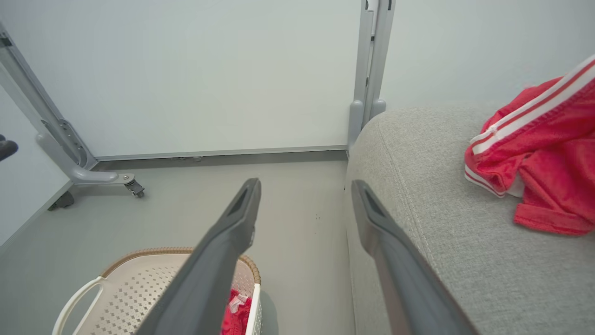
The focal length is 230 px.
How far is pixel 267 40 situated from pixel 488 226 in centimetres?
59.8

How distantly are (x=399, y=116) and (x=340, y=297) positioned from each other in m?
0.38

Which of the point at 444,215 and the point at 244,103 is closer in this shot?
the point at 444,215

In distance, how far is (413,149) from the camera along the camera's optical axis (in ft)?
1.00

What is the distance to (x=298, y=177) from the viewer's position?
0.78 metres

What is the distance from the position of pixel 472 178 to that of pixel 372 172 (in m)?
0.13

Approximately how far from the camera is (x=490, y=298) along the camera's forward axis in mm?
161

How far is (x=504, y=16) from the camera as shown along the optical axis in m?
0.54

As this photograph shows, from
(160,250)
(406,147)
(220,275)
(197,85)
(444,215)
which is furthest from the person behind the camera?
(197,85)

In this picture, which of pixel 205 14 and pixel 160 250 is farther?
pixel 205 14

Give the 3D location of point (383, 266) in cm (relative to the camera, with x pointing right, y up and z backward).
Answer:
(2.8, -3.2, -7.3)

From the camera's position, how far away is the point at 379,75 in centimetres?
63.7

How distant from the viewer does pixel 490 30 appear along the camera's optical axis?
558mm

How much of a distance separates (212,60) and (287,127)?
0.29 m

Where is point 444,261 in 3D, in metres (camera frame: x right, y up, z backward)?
(0.127, -0.081, -0.194)

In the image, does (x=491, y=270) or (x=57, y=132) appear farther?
(x=57, y=132)

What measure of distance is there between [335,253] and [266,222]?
0.21 m

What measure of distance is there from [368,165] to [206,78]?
536mm

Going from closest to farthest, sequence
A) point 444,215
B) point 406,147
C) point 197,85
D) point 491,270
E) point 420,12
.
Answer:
point 491,270
point 444,215
point 406,147
point 420,12
point 197,85

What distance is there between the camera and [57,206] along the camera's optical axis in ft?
2.42

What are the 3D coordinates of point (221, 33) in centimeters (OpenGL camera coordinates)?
(-19.3, 34.3, -57.7)

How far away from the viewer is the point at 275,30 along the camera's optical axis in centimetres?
57.4

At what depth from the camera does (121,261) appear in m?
0.41
